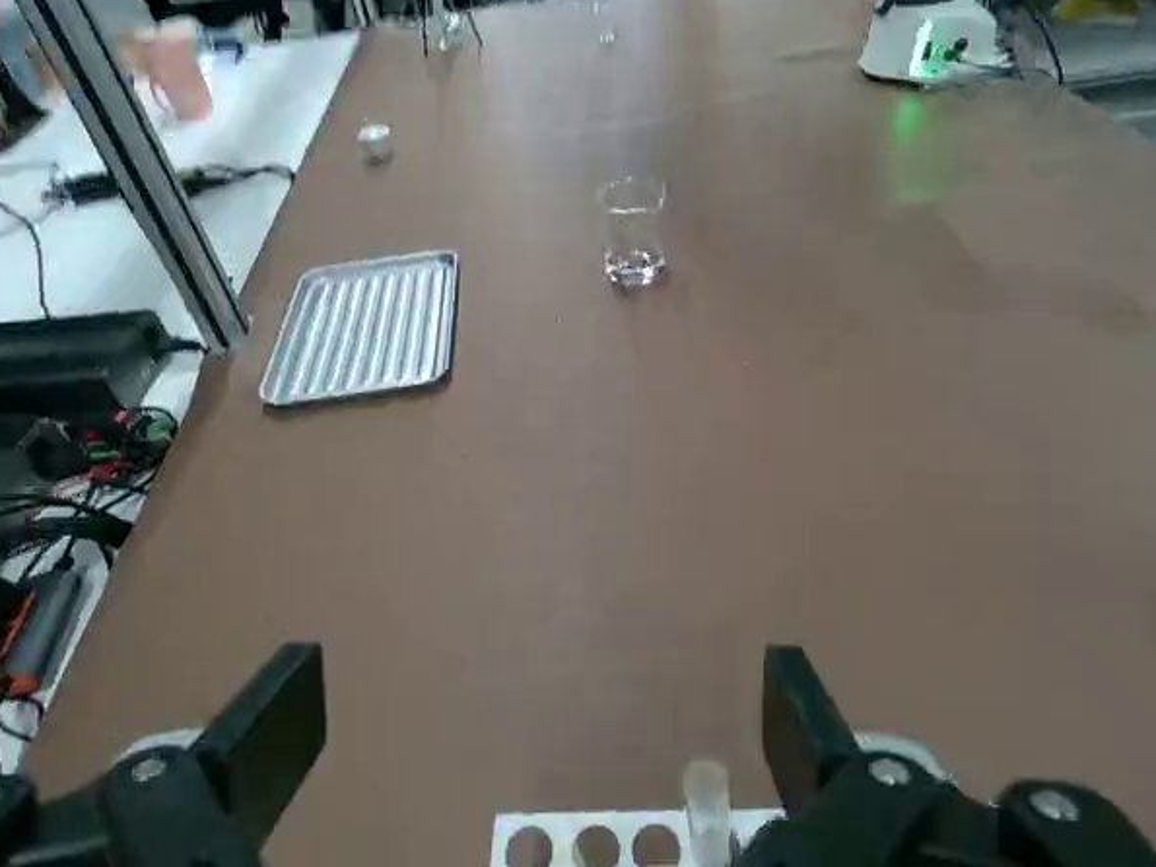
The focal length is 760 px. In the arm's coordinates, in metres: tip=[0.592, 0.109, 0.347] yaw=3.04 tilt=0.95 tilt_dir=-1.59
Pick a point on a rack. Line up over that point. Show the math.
Rack: pixel (605, 840)
Spot straight below the gripper: below the picture
Gap right in the picture ≈ -0.018 m
Gap up in the picture ≈ 0.045 m
Picture right, in the arm's axes = (cos(yaw), sin(yaw)) = (cos(3.04), sin(3.04)) = (-0.995, 0.101)
Picture up, in the arm's axes = (-sin(yaw), cos(yaw)) = (-0.101, -0.995)
Move = gap right * picture right + gap up * picture up = -0.018 * (-0.995, 0.101) + 0.045 * (-0.101, -0.995) = (0.013, -0.047) m
Target = tip + move = (0.592, 0.109) + (0.013, -0.047) = (0.605, 0.062) m
Distance to move = sqrt(0.013^2 + (-0.047)^2) = 0.049 m
Lined up before the move (within 0.02 m)? 0.049 >= 0.02, so no
